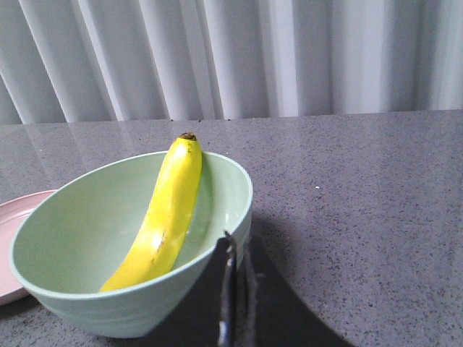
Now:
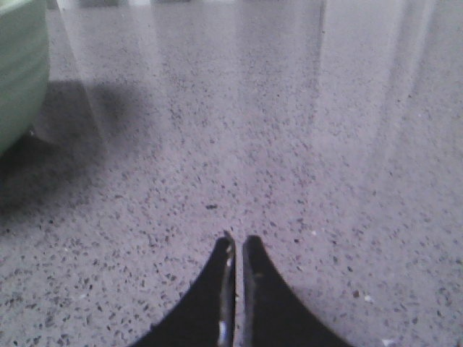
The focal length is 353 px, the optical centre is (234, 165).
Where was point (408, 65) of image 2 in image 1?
out of view
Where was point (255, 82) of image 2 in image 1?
[407, 233]
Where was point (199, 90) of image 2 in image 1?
[353, 237]
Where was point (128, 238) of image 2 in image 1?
out of view
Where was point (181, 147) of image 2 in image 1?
[344, 309]
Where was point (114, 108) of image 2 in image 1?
[282, 249]
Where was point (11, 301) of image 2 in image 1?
out of view
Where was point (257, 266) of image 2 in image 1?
on the gripper
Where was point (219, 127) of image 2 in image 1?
[376, 289]
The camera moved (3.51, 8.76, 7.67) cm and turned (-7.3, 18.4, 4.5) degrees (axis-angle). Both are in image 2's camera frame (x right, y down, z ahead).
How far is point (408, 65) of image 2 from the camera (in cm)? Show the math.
In image 1: out of view, so can't triangulate
Depth ≈ 34.1 cm
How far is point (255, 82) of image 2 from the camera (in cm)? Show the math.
In image 1: (407, 233)
Lens distortion: small
With the camera's turn undone = (407, 233) rotated by (7.3, -18.4, -4.5) degrees = (283, 175)
Disparity in y = 175 − 82 = 93 px
Pixels from centre = 175 − 165 = 10 px
Depth = (focal length × move down − pixels from centre × move ahead) / disparity = (353 × 8.76 − 10 × 7.67) / 93 = (3092.28 − 76.7) / 93 = 3015.58 / 93 = 32.4 cm
